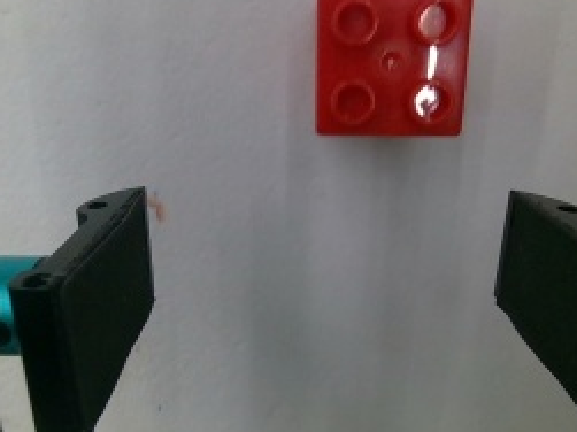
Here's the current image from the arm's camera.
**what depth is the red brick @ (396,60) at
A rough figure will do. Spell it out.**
Four inches

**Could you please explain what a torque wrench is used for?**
A torque wrench is used to tighten bolts or nuts to a specific torque.

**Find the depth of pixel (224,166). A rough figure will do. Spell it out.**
Six inches

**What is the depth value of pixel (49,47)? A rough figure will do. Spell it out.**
Six inches

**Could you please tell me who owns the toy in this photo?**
I can't tell from the photo.

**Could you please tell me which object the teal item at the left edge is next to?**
The left black gripper finger

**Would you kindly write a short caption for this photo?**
A red toy brick rests on a pale surface in front of a robot gripper's two open black fingers.

